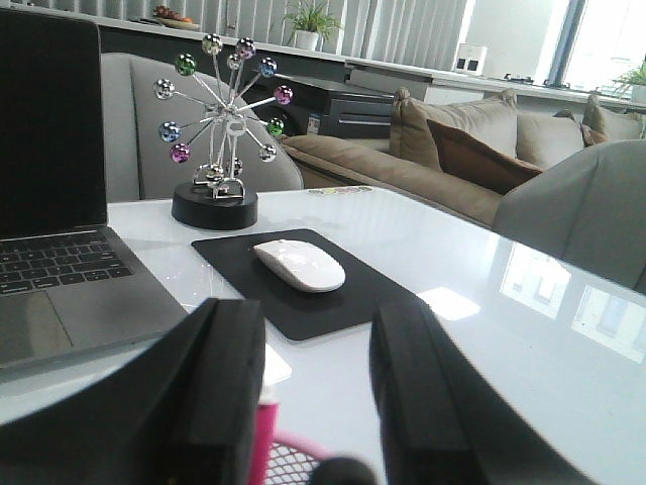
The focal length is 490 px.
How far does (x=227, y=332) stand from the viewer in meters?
0.10

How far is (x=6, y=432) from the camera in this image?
0.06m

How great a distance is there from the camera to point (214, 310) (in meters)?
0.11

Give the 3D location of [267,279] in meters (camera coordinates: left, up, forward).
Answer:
(0.054, -0.058, 0.480)

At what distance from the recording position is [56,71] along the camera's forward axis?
1.523ft

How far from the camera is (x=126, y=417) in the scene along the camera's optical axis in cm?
6.8

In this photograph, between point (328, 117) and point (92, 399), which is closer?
point (92, 399)

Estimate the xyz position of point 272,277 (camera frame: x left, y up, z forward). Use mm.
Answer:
(51, -56, 484)

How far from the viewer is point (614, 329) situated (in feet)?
1.65

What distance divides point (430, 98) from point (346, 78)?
1.709 ft

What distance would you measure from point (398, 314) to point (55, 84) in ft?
1.55

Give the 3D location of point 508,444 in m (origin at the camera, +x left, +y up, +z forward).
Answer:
(-0.026, -0.031, 0.070)

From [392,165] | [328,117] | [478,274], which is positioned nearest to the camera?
[478,274]

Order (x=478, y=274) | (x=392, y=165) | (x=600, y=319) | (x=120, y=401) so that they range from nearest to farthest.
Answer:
(x=120, y=401) < (x=600, y=319) < (x=478, y=274) < (x=392, y=165)

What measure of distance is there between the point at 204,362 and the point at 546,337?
44.6 centimetres

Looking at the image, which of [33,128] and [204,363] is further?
[33,128]

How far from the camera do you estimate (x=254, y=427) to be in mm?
102

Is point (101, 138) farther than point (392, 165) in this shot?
No

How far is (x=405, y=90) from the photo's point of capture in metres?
1.67

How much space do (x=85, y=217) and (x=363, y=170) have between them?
3.341 ft

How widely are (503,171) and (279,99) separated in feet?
2.74

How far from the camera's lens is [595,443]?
13.19 inches
